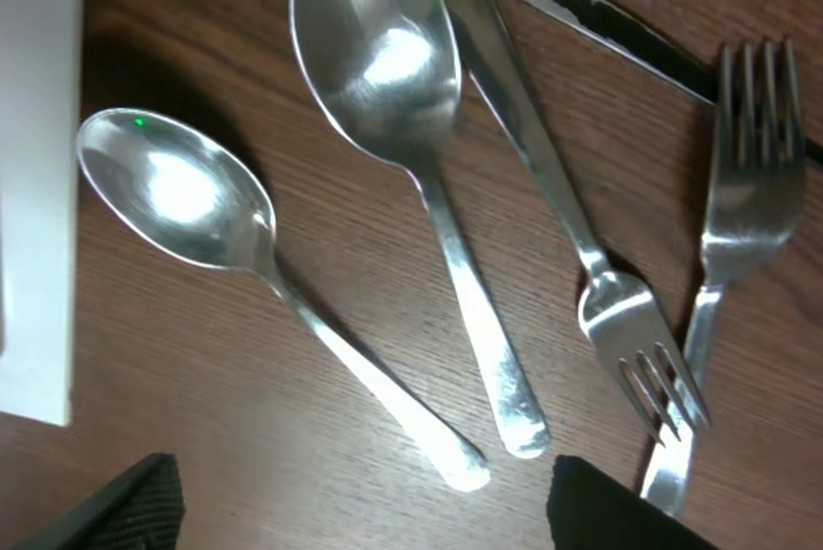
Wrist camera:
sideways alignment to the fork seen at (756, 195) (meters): 0.116 right
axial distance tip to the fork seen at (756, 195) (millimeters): 79
